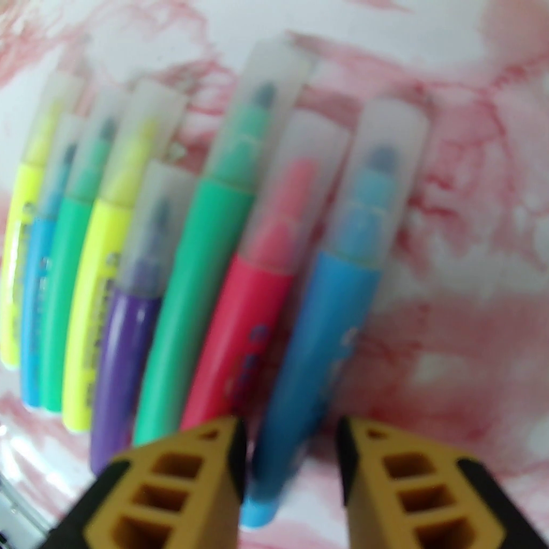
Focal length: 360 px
What would you say the width of the blue pen at x=392, y=128 is, in cm? Format: JSON
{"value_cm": 1.4}

What would you say the width of the translucent pen cap at x=385, y=157 is, in cm? Format: JSON
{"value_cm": 1.6}

the depth at the blue pen at x=392, y=128, in cm? Format: JSON
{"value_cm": 7.9}

Find the distance between the translucent pen cap at x=385, y=157 and the camera. Give it in cm. Format: JSON
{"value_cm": 7.9}

